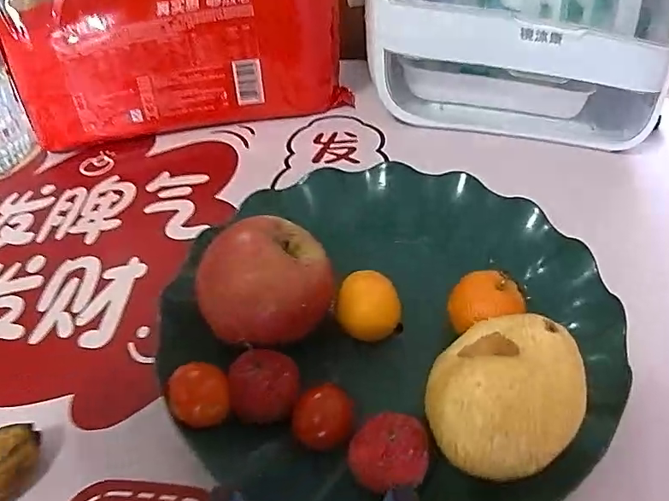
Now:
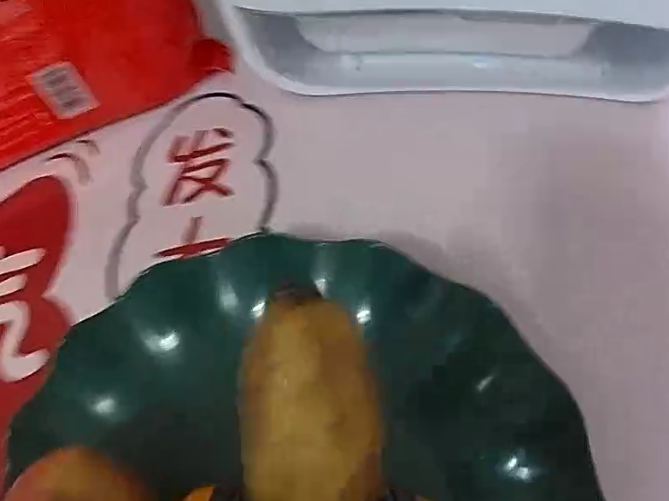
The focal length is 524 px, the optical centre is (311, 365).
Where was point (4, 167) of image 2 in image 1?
[175, 130]
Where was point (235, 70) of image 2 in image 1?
[356, 106]
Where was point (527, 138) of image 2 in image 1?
[544, 161]
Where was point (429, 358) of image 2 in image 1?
[496, 232]
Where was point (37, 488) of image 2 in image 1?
[258, 220]
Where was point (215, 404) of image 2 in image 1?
[356, 248]
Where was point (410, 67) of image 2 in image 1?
[473, 115]
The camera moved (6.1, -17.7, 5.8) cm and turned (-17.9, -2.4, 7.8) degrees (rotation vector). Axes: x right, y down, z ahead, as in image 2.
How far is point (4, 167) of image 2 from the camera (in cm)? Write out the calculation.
Same point in image 1: (175, 130)
Lens distortion: too large to triangulate
Estimated depth ≈ 28.8 cm
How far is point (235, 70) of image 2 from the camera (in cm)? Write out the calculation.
Same point in image 1: (356, 106)
Lens distortion: too large to triangulate
Estimated depth ≈ 27.4 cm
